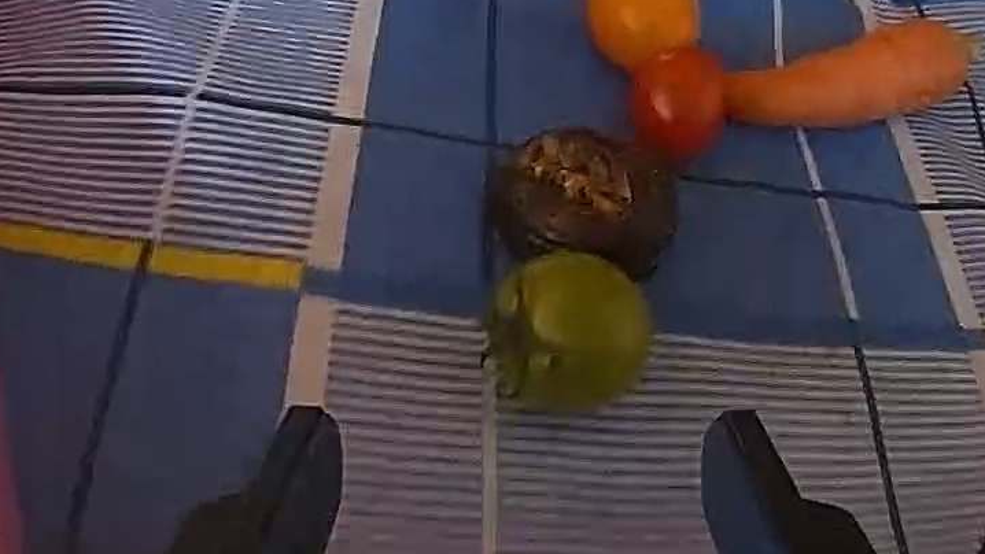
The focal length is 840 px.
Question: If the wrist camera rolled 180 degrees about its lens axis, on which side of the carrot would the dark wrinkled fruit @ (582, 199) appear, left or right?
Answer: Right

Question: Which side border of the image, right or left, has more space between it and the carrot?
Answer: Left

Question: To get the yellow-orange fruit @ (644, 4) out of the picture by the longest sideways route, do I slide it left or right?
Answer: Left

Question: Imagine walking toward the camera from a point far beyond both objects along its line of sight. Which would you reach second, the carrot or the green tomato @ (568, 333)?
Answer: The green tomato

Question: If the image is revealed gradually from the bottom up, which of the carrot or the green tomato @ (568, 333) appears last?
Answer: The carrot

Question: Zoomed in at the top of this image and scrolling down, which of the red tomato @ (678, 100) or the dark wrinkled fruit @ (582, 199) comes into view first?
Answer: The red tomato

